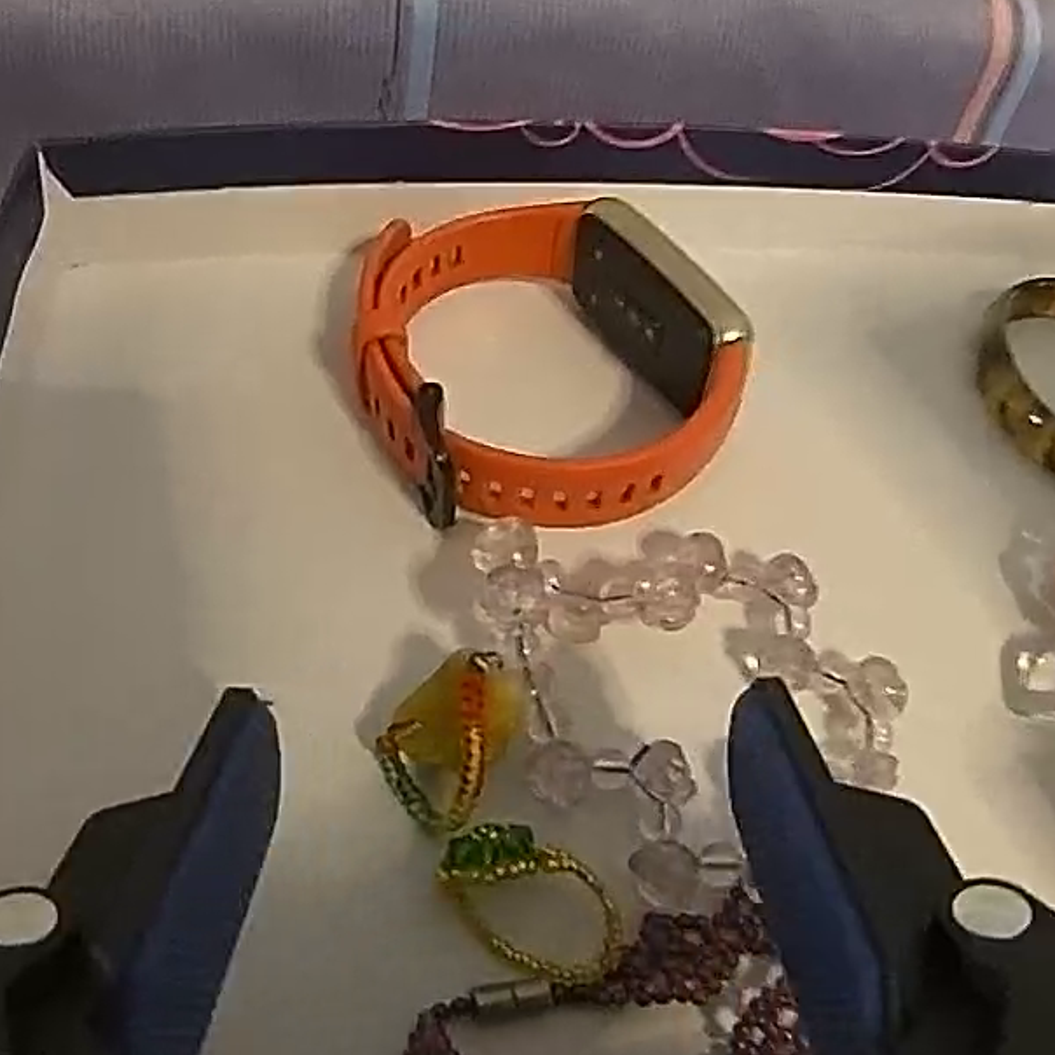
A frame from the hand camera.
Q: open gripper how much for the orange watch? A rough figure will do.
A: approx. 65 mm
Q: i need the depth for the orange watch
A rough figure will do.
A: approx. 191 mm
